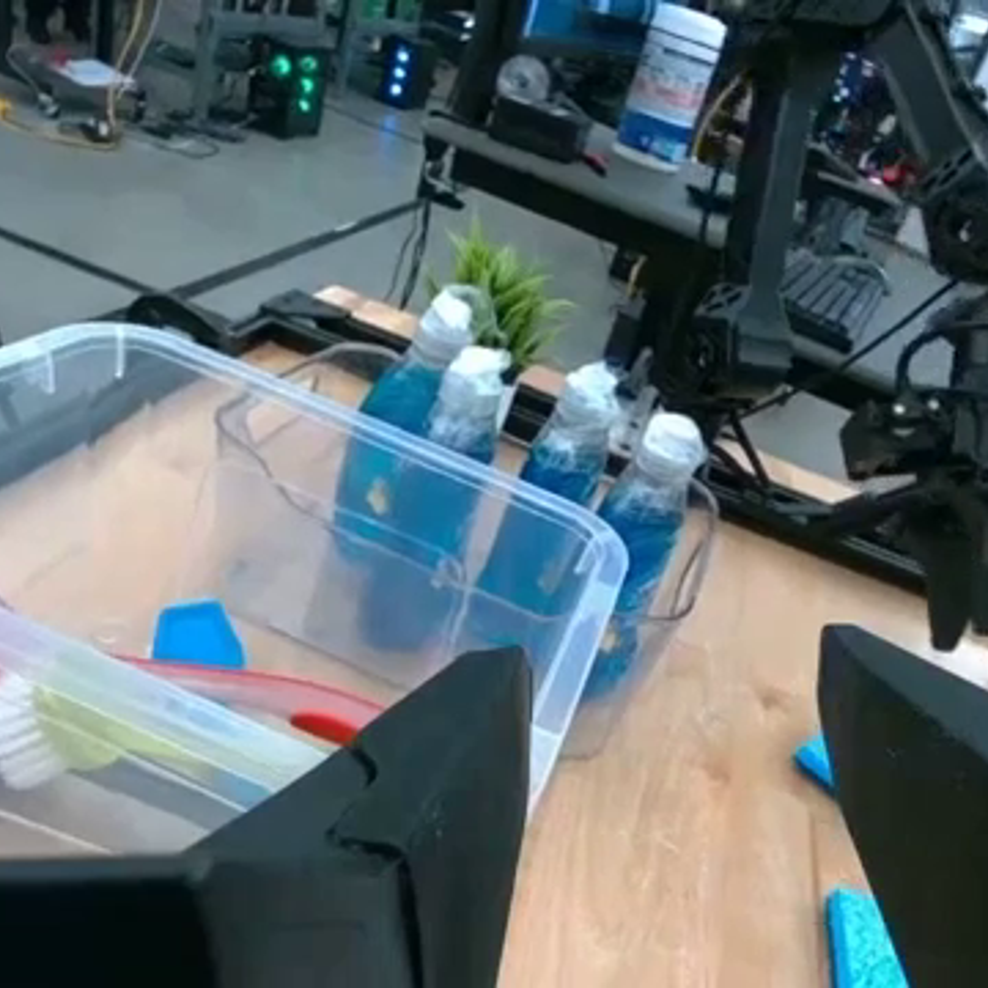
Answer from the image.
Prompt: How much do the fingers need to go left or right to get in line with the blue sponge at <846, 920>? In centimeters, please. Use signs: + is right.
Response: +11.3

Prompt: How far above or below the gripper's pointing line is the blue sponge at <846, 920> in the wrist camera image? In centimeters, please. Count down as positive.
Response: +27.2

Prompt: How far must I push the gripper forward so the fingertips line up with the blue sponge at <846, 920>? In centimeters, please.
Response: 22.9

